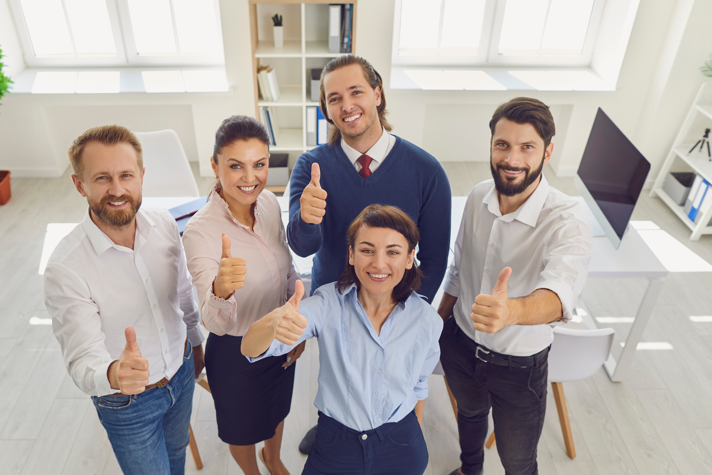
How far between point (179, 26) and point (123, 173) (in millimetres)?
3651

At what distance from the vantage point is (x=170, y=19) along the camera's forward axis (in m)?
4.66

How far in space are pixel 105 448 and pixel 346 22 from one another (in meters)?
3.29

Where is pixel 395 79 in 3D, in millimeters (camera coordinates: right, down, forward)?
(343, -1374, 4678)

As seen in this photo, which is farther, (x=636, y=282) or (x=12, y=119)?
(x=12, y=119)

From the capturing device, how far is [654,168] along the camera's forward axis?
482 centimetres

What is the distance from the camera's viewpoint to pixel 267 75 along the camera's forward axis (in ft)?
13.7

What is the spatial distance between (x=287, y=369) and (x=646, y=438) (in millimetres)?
1891

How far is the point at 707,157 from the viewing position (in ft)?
14.3

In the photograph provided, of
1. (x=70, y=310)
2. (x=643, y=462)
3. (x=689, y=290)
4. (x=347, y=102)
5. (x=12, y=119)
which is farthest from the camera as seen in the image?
(x=12, y=119)

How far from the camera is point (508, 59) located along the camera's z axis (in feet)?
16.1

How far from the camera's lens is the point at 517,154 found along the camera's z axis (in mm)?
1740

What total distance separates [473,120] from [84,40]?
363cm

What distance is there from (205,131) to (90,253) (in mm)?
3430

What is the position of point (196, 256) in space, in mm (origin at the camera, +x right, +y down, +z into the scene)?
(-496, 60, 1634)

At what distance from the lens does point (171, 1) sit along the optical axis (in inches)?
180

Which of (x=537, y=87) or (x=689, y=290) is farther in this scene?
(x=537, y=87)

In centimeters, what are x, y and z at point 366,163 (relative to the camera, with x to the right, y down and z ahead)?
(4, -26, 189)

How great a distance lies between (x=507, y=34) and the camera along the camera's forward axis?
4.85 meters

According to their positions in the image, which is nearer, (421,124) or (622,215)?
(622,215)

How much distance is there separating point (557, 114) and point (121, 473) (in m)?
4.50

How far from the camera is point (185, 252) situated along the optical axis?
1.67m

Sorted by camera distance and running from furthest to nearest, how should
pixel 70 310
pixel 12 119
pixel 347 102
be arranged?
pixel 12 119, pixel 347 102, pixel 70 310
